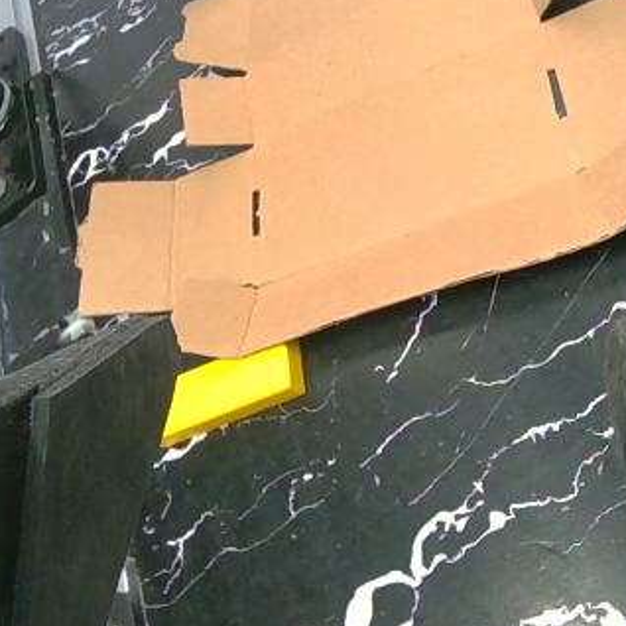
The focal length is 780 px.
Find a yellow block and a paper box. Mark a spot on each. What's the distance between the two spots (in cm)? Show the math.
Yellow block: pixel (225, 390), depth ≈ 37.0 cm
Paper box: pixel (445, 138), depth ≈ 38.8 cm
Gap in the image plane ≈ 16.2 cm
Depth gap = 38.8 - 37.0 = 1.8 cm
Distance = sqrt(gap in the image plane^2 + depth gap^2) = sqrt(16.2^2 + 1.8^2) = 16.3 cm
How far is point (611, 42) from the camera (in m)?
0.366
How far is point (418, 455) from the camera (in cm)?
32.8
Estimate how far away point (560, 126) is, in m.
0.360
